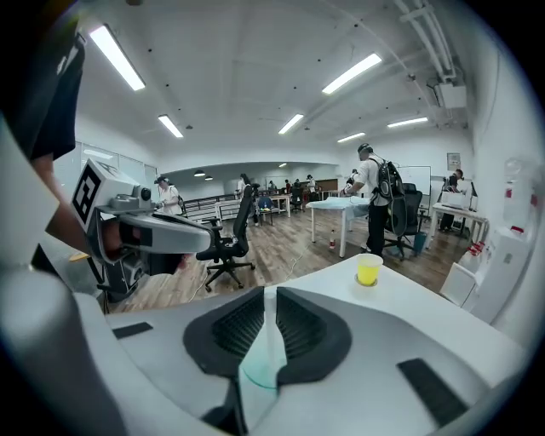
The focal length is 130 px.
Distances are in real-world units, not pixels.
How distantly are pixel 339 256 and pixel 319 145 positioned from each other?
513.6 centimetres

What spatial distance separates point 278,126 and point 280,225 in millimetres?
3646

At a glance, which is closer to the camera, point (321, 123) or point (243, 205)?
point (243, 205)

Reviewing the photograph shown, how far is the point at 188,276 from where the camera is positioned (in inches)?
62.12

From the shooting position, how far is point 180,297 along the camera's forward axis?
3.861ft

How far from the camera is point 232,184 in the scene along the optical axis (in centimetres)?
536.3

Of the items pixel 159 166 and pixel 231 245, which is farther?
pixel 159 166

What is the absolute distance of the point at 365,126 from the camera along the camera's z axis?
3.46 m

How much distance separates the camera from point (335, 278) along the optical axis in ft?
1.13

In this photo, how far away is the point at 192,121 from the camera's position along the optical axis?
120.53 inches

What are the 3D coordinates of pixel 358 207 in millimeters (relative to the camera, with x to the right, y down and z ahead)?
(1215, -207, 1605)

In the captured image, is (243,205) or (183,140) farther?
(183,140)

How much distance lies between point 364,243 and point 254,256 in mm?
2023

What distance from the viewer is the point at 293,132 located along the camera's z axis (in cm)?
440.1

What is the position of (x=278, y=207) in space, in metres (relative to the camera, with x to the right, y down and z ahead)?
(0.263, -0.600, 5.219)

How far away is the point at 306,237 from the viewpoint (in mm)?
2683

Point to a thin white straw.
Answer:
(270, 328)

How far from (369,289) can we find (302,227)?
309.2 cm
